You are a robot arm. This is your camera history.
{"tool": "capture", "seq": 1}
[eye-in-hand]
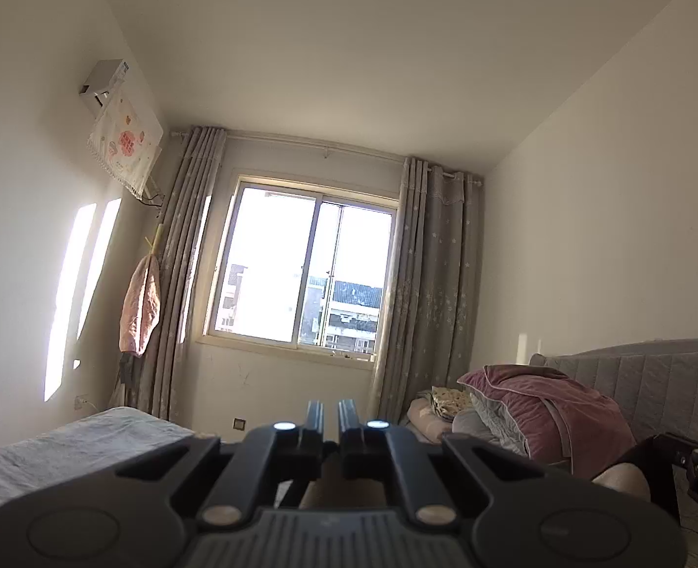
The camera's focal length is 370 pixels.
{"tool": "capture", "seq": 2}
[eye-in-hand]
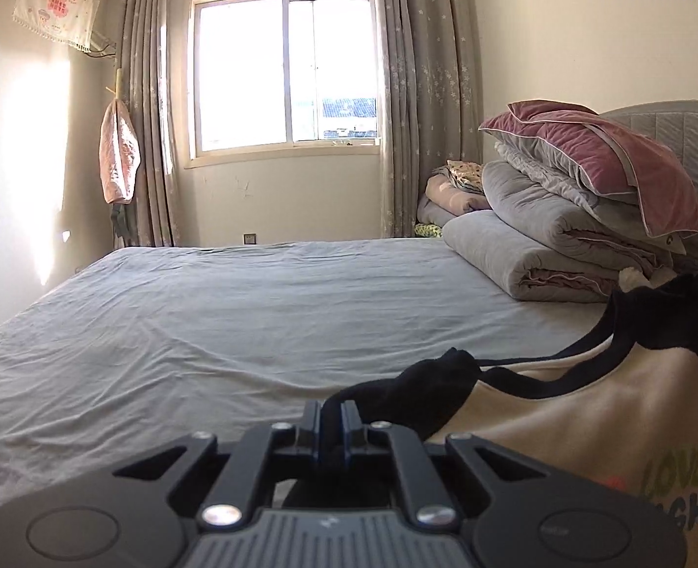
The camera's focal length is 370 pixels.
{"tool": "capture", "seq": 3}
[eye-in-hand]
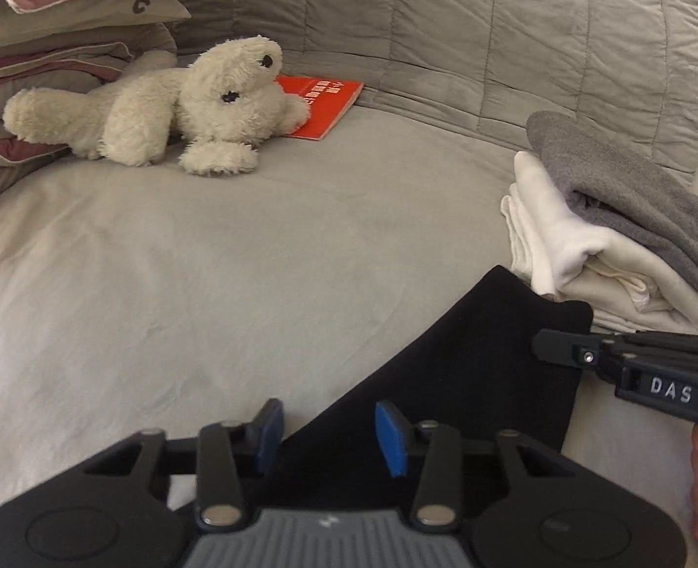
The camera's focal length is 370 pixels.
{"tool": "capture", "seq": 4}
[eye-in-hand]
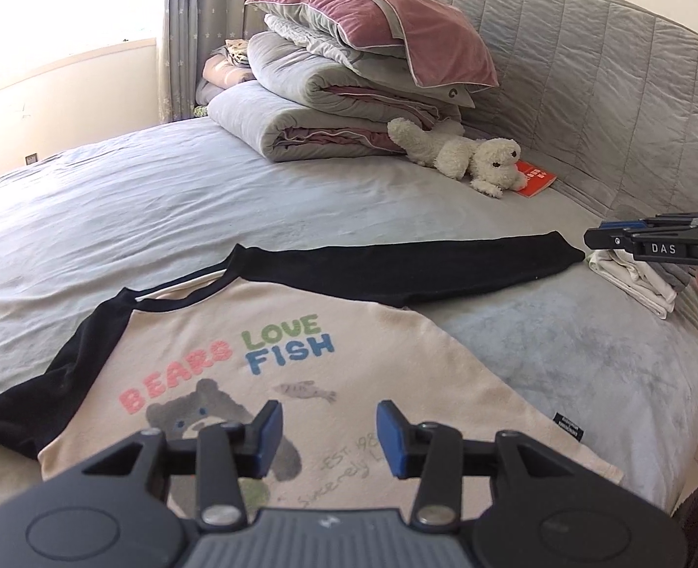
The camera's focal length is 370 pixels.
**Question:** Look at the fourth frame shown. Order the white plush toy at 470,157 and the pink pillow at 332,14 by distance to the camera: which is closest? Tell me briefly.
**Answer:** The pink pillow, I think.

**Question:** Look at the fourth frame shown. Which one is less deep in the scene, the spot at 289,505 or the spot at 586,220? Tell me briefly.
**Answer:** The spot at 289,505 is in front.

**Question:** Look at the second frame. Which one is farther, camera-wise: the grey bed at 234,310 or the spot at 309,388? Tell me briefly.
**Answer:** Farther: the grey bed at 234,310

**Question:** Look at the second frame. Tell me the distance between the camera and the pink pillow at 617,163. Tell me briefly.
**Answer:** It's roughly 59 centimetres from the lens.

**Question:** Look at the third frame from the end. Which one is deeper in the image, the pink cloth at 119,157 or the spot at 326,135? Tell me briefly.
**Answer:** That would be the spot at 326,135.

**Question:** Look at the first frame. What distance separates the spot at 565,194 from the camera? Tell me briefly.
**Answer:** I'd say 180 centimetres.

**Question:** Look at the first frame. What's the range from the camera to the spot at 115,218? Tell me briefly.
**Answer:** It's about 213 centimetres away.

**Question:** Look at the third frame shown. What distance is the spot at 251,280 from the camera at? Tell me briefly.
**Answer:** The depth is 21 centimetres.

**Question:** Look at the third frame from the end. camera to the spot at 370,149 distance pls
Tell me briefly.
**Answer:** It's roughly 243 centimetres from the lens.

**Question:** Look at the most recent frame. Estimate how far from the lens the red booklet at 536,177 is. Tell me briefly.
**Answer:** Its depth is about 82 centimetres.

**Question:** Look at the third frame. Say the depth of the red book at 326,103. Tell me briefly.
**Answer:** I'd estimate 42 centimetres.

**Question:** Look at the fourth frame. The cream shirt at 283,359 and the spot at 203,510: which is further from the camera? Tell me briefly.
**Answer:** The cream shirt at 283,359, it's more distant.

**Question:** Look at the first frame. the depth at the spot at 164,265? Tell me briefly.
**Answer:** Somewhere near 245 centimetres.

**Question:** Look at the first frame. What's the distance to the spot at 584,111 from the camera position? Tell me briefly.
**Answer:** Looks like 163 centimetres.

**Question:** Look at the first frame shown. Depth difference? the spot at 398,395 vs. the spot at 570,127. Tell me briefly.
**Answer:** 74 centimetres farther.

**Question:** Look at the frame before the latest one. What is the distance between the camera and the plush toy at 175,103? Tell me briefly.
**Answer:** It's 31 centimetres away.

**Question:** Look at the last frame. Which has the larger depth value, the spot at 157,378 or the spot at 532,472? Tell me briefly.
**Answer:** Farther: the spot at 157,378

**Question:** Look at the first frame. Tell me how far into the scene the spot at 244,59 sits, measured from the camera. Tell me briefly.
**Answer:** I'd say 199 centimetres.

